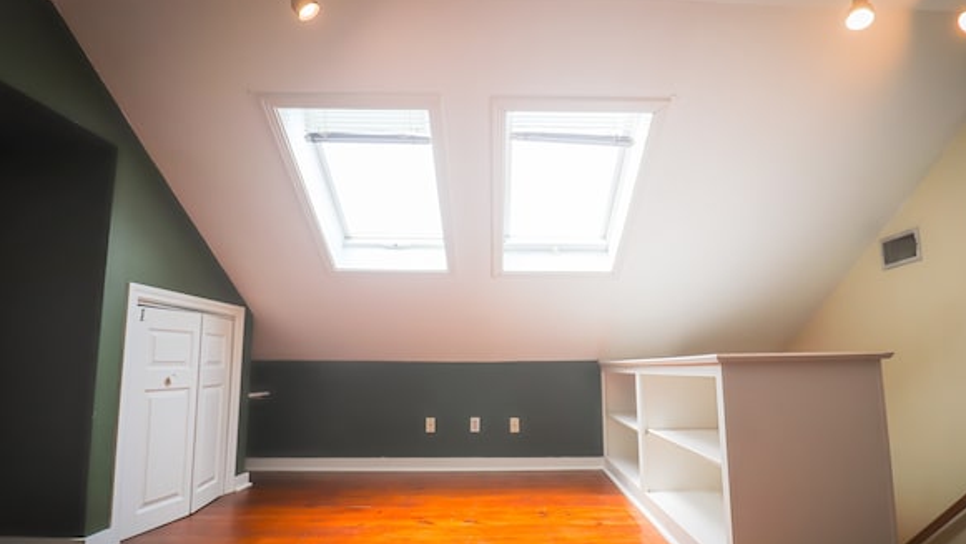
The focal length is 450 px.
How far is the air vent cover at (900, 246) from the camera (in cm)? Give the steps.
Edge pixels: (880, 254), (919, 243)
True size ≈ 23.0 cm
Size in the image = √((919 − 880)² + (254 − 243)²) = 41 px
Distance from the camera = focal length × true size / size in the image = 450 × 23.0 / 41 = 252.4 cm
